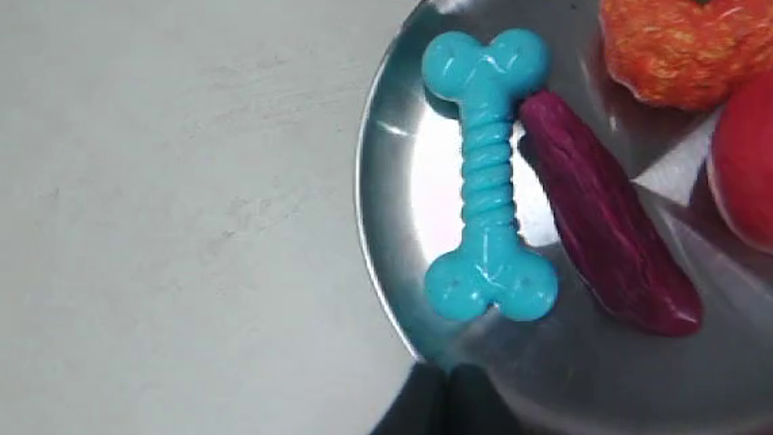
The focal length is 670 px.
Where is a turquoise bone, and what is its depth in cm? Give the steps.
Position in the image: (489, 176)
Edges: (482, 45), (492, 305)
Apparent span = √((492 - 482)² + (305 - 45)²) = 260 px
Physical span ≈ 11.9 cm
Depth = focal length · physical span / apparent span = 670 · 11.9 / 260 = 30.7 cm
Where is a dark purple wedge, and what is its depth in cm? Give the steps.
Position in the image: (609, 220)
Edges: (527, 99), (671, 337)
Apparent span = √((671 - 527)² + (337 - 99)²) = 278 px
Physical span ≈ 11.9 cm
Depth = focal length · physical span / apparent span = 670 · 11.9 / 278 = 28.7 cm
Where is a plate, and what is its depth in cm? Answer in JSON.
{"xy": [609, 403], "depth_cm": 30.0}
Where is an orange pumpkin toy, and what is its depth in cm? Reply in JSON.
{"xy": [699, 15], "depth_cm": 27.4}
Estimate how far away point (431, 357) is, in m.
0.306
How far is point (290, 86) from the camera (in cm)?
33.8
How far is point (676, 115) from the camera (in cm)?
31.6
